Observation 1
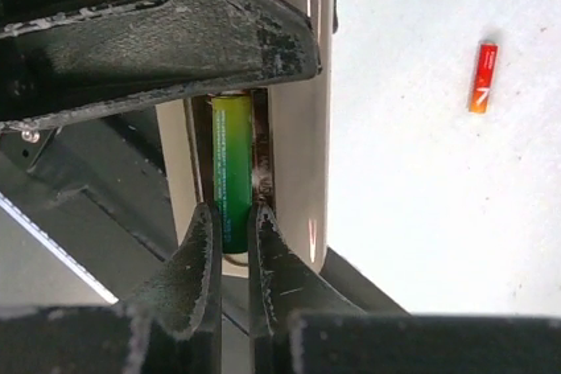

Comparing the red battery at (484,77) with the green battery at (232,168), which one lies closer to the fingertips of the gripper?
the green battery
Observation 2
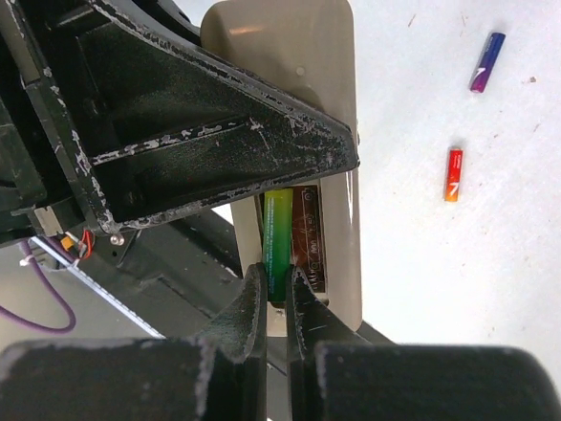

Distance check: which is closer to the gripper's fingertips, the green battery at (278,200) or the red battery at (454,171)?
the green battery
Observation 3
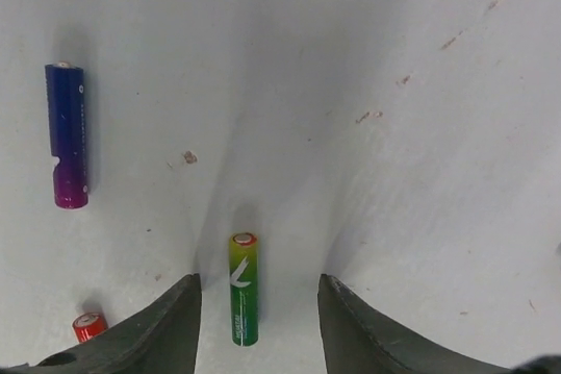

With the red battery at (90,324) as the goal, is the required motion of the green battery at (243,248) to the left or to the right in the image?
left
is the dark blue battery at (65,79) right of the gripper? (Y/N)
N
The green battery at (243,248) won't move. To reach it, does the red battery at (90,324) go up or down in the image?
up
